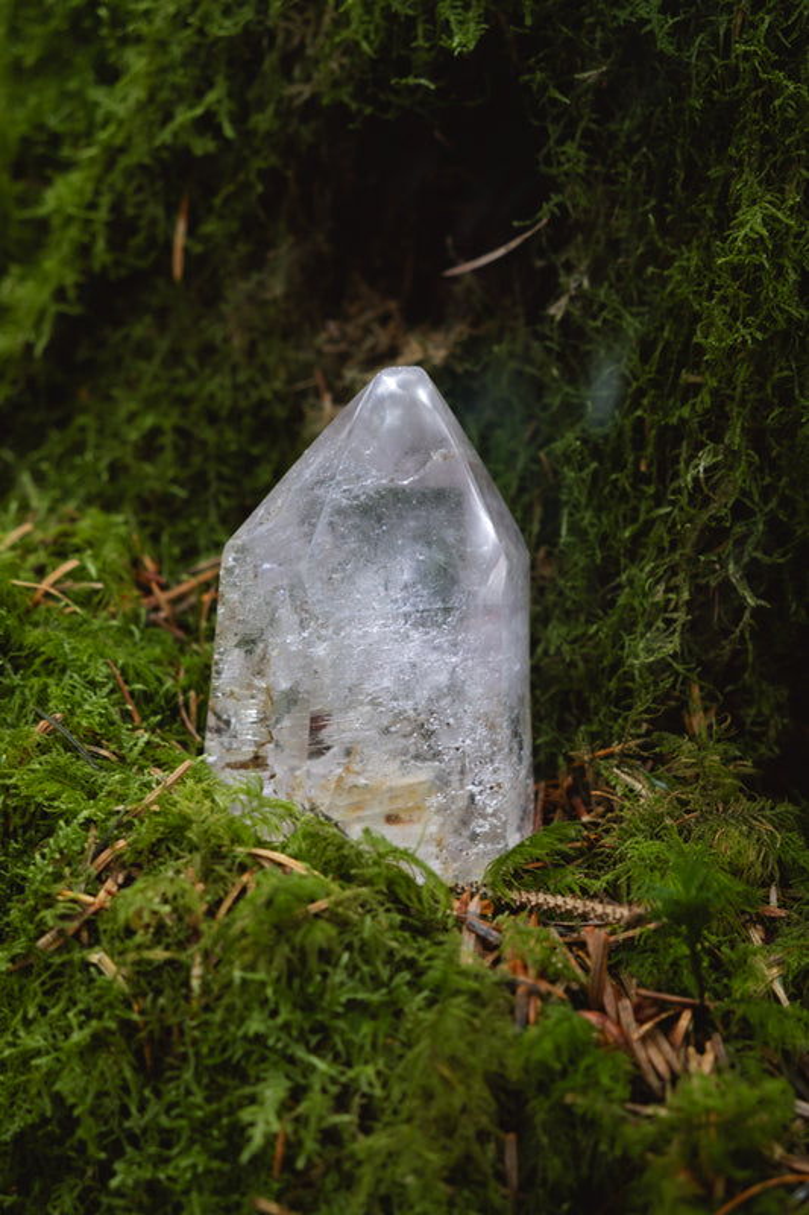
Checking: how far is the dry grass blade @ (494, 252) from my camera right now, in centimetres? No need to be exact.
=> 21
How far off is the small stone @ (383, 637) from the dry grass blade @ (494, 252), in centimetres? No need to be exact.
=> 8
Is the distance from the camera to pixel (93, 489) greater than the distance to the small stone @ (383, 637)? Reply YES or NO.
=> YES
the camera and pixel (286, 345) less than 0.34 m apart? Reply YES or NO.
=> YES
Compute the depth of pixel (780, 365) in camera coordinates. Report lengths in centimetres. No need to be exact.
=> 18
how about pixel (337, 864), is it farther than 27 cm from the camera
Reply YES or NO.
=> NO
